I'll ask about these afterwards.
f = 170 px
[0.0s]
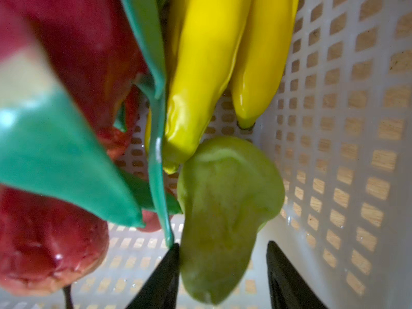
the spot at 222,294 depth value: 8.0 centimeters.
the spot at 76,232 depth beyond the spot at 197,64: 2.6 centimeters.
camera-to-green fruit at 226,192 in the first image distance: 9.2 centimeters.
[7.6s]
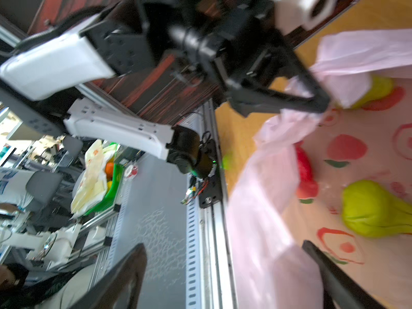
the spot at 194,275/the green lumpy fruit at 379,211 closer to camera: The green lumpy fruit at 379,211.
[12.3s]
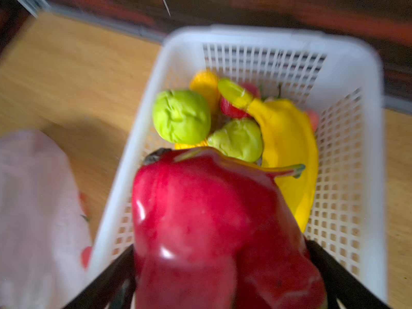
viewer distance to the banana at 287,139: 18.9 centimeters.
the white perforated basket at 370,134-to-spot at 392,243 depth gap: 5.4 centimeters.
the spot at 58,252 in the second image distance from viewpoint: 77.8 centimeters.
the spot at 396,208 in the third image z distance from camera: 22.0 centimeters.
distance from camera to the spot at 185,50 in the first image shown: 7.3 centimeters.
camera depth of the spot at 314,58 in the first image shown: 8.6 centimeters.
